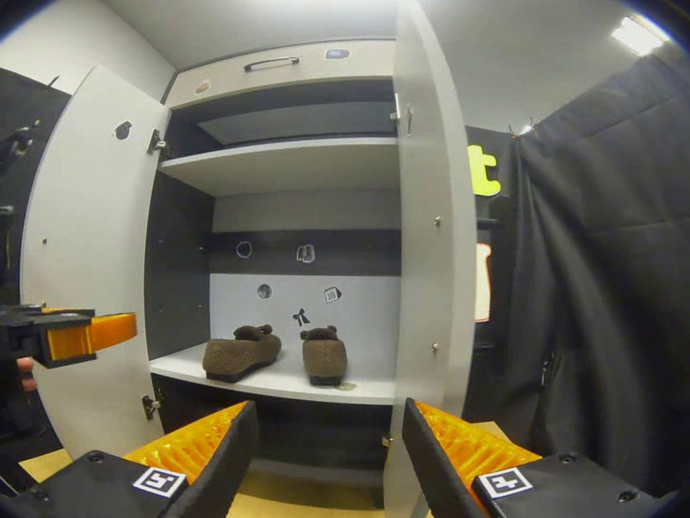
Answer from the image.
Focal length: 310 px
What distance separates the surface at (120, 117) from the surface at (178, 288)?
a. 2565 mm b. 442 mm c. 1428 mm d. 795 mm
Answer:
b
which is deeper the surface at (500, 118) or the surface at (120, 117)
a. the surface at (120, 117) b. the surface at (500, 118)
Answer:
b
how far away is the surface at (500, 118) from the surface at (502, 156)
a. 453 mm b. 255 mm c. 806 mm d. 144 mm
Answer:
b
I'm trying to figure out if the surface at (154, 273) or the surface at (124, 278) is closer to the camera. Which?
a. the surface at (154, 273) b. the surface at (124, 278)
Answer:
b
Which one is closer up, the surface at (191, 300) or the surface at (502, 156)?
a. the surface at (502, 156) b. the surface at (191, 300)
Answer:
b
